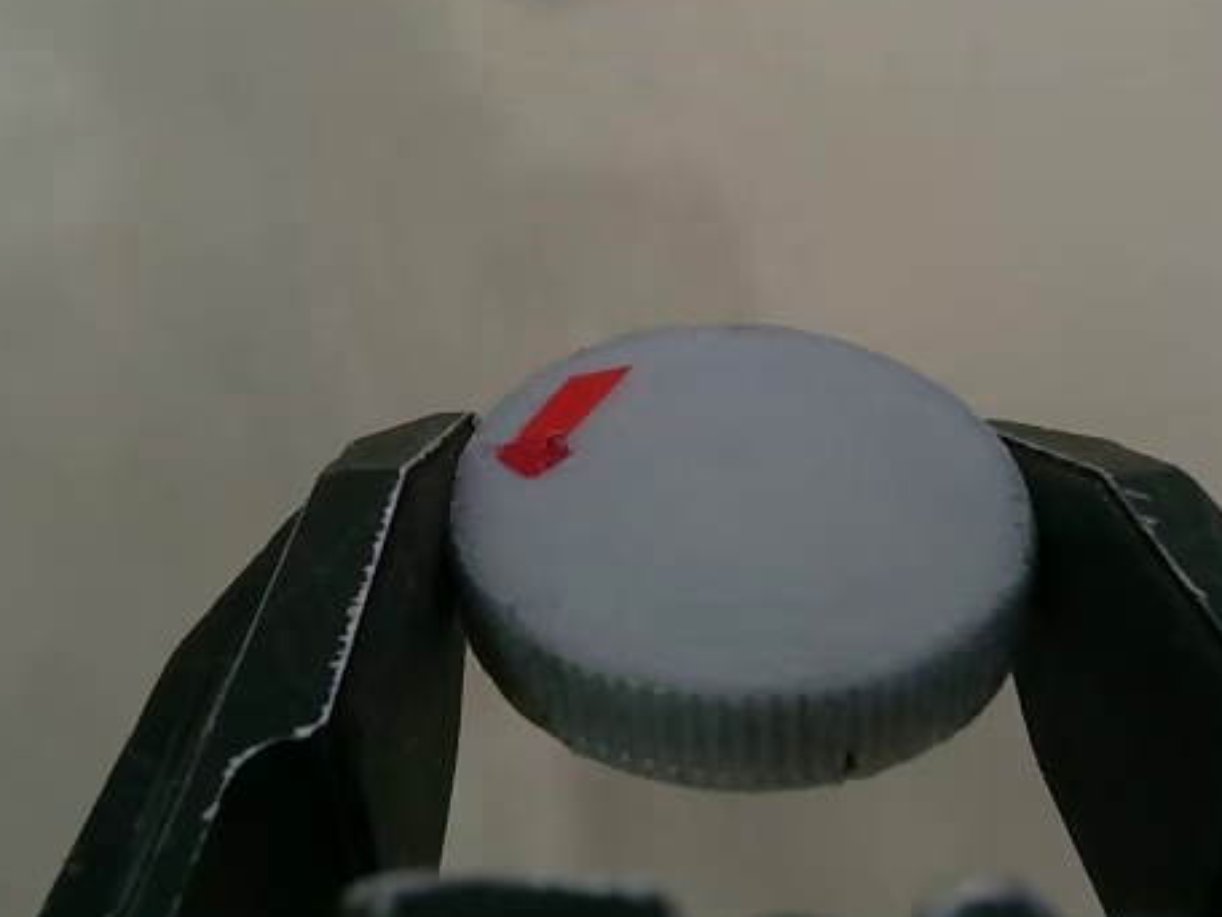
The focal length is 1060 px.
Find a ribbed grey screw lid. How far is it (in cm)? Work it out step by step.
Position in the image: (746, 545)
Edge pixels: (459, 557), (1030, 557)
Span in the image = 1030 - 459 = 571 px
Actual span ≈ 4.2 cm
Depth = focal length * actual span / span in the image = 1060 * 4.2 / 571 = 7.8 cm
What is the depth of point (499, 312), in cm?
16.4
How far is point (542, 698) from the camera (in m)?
0.074
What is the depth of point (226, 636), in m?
0.064
